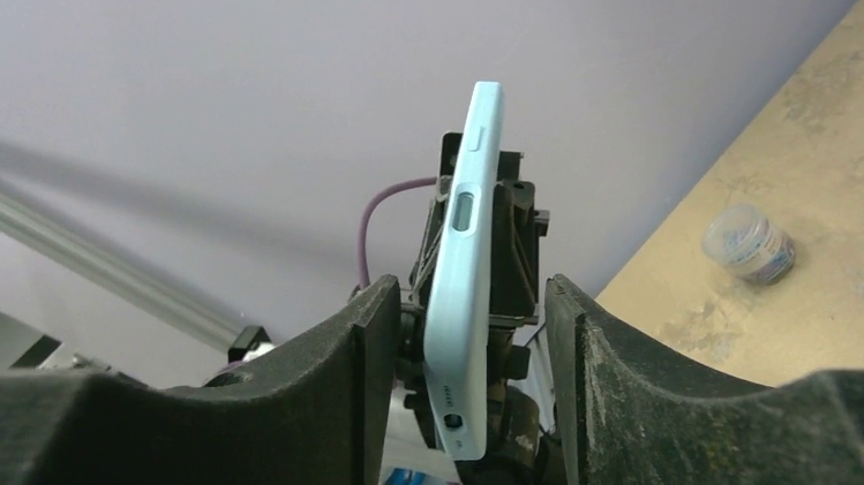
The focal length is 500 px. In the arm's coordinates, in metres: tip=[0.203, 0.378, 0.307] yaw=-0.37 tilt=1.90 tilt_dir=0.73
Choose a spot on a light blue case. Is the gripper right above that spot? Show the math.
Light blue case: at (456, 328)
Spot straight below the gripper: (472, 284)
Gap right in the image ~ -0.004 m
Gap up in the image ~ -0.023 m
Image right, in the arm's axes = (cos(yaw), sin(yaw)) = (cos(-0.37), sin(-0.37)) = (0.932, -0.362)
Image up, in the arm's axes = (-sin(yaw), cos(yaw)) = (0.362, 0.932)
Move = gap right * image right + gap up * image up = -0.004 * (0.932, -0.362) + (-0.023) * (0.362, 0.932) = (-0.012, -0.020) m
Goal = tip + move = (0.203, 0.378) + (-0.012, -0.020) = (0.191, 0.358) m
Distance to move = sqrt((-0.012)**2 + (-0.020)**2) = 0.023 m
Lined up (within 0.02 m)? 0.023 >= 0.02, so no
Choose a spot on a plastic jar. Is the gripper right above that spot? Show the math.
Plastic jar: at (748, 245)
Spot straight below the gripper: (472, 284)
Gap right in the image ~ 0.072 m
Gap up in the image ~ 0.262 m
Image right, in the arm's axes = (cos(yaw), sin(yaw)) = (cos(-0.37), sin(-0.37)) = (0.932, -0.362)
Image up, in the arm's axes = (-sin(yaw), cos(yaw)) = (0.362, 0.932)
Move = gap right * image right + gap up * image up = 0.072 * (0.932, -0.362) + 0.262 * (0.362, 0.932) = (0.162, 0.218) m
Goal = tip + move = (0.203, 0.378) + (0.162, 0.218) = (0.365, 0.596) m
Distance to move = sqrt(0.162**2 + 0.218**2) = 0.272 m
Lined up (within 0.02 m)? 0.272 >= 0.02, so no
